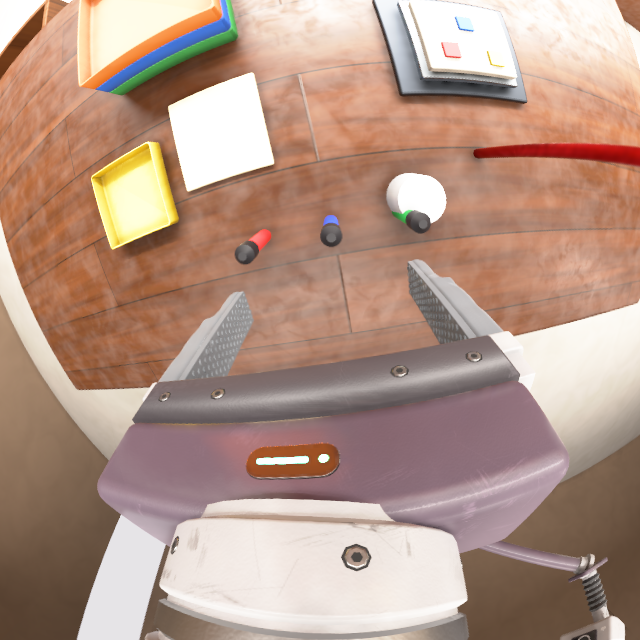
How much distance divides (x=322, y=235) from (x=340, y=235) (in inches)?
0.76

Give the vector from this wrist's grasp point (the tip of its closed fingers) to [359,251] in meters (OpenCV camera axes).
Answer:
(0.054, -0.083, 0.218)

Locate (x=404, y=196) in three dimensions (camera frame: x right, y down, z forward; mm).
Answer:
(103, -150, 304)

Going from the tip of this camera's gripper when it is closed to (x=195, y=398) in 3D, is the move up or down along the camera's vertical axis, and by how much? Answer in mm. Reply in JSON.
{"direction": "down", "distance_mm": 42}

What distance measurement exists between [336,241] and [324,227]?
0.02m

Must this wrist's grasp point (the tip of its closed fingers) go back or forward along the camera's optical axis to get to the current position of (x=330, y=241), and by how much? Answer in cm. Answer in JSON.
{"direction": "forward", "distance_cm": 10.0}

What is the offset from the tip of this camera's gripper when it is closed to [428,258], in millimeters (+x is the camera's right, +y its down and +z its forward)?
(164, -77, 218)

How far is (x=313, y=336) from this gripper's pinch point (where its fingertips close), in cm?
29.7

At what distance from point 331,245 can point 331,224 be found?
0.02 m

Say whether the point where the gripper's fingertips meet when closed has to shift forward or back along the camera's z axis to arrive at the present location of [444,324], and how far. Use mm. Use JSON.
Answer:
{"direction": "back", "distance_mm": 70}

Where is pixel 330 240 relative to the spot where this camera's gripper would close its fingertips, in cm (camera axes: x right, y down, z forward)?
(0.7, -6.5, 9.9)

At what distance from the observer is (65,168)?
31.9 centimetres

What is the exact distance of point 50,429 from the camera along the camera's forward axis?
1.81 m

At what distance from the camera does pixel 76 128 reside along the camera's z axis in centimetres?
28.4

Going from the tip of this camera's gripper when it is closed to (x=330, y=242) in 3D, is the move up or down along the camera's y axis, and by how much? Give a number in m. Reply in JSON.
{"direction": "up", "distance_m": 0.063}

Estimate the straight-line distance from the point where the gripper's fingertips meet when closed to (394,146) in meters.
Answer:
0.28

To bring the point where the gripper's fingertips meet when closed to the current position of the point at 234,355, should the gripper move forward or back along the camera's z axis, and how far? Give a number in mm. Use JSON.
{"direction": "back", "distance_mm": 29}

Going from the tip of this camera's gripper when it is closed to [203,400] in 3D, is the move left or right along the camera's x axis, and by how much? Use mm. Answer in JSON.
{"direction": "left", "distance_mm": 38}

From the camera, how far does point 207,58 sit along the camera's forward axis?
256 millimetres

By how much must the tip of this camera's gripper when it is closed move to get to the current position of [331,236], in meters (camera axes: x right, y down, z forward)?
(0.008, -0.068, 0.097)
